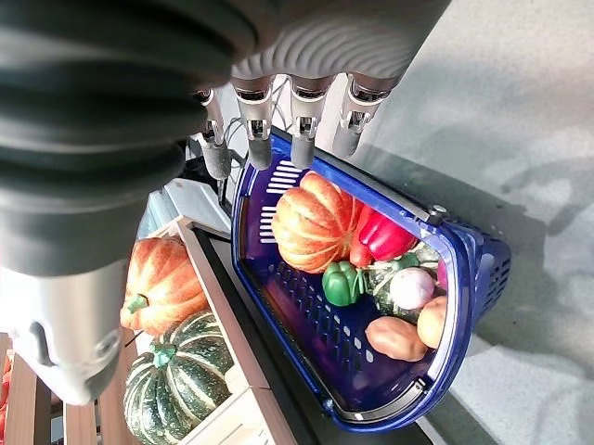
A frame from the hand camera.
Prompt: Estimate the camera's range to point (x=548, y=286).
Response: 56 centimetres.

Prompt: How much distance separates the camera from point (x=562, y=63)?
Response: 53 centimetres.

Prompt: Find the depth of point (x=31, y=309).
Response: 6 centimetres.

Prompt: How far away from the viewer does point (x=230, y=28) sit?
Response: 6 centimetres.

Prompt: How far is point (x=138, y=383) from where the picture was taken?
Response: 51 centimetres.

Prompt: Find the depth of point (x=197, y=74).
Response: 6 centimetres.

